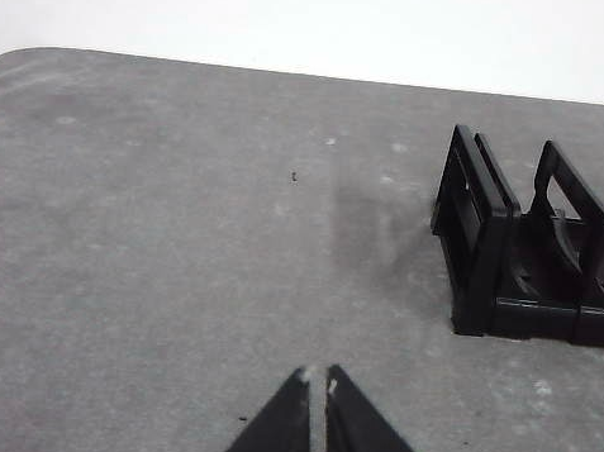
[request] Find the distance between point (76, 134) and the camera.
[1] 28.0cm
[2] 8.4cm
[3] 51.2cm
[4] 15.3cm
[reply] 3
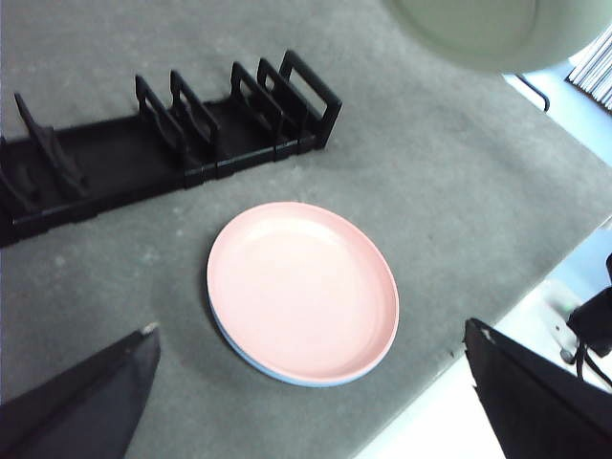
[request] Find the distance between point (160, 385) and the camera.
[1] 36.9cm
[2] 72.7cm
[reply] 1
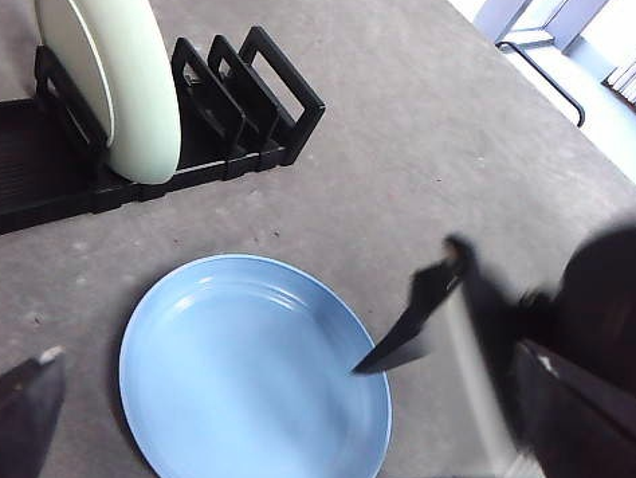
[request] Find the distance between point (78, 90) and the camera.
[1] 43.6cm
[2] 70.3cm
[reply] 1
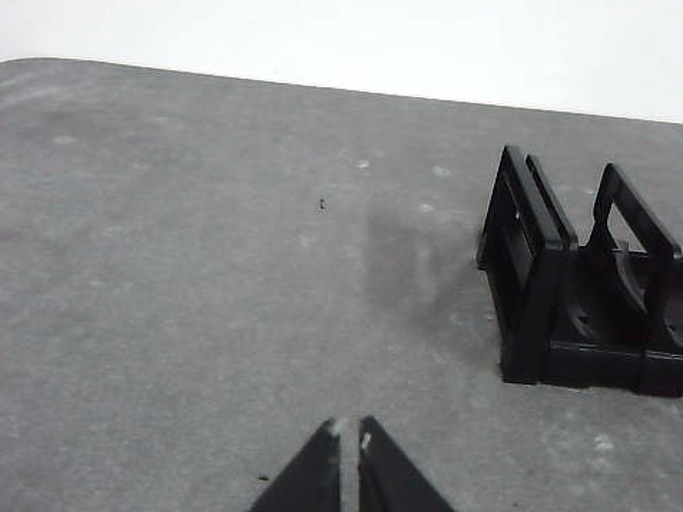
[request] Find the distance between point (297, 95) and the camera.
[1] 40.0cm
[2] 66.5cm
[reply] 2
